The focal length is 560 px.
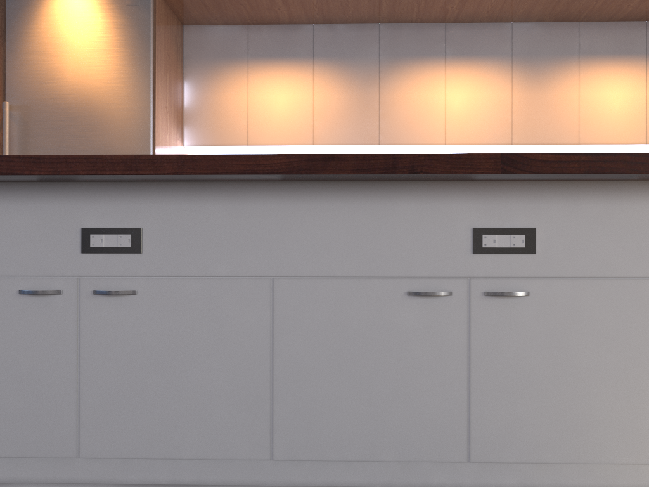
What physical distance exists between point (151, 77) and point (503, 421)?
123 inches

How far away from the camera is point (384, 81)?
4133 mm

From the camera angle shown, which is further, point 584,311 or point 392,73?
point 392,73

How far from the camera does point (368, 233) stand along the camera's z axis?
1.47 metres

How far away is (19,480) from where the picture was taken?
4.92 feet

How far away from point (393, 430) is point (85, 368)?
835 mm

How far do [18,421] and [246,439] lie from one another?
2.01 feet

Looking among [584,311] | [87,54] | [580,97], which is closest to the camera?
[584,311]

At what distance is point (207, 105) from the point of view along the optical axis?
13.7 ft

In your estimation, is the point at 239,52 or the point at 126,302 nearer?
the point at 126,302

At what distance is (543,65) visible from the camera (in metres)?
4.10

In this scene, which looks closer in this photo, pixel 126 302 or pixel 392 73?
pixel 126 302

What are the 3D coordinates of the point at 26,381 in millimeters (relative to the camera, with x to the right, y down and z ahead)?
(-859, 335, 1497)

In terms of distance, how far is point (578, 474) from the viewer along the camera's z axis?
146 centimetres

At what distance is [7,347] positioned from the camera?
150cm

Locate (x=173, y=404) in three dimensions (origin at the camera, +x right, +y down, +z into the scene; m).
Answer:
(-0.46, 0.39, 1.49)

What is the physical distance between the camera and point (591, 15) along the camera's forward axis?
13.1 ft

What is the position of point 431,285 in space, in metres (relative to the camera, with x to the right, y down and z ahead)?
(0.22, 0.08, 1.47)

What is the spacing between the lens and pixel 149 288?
1489 mm

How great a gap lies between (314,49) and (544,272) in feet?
10.5

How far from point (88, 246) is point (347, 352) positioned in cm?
74

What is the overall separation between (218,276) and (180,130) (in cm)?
295

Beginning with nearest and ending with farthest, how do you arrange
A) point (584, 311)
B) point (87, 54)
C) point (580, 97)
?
point (584, 311) < point (87, 54) < point (580, 97)
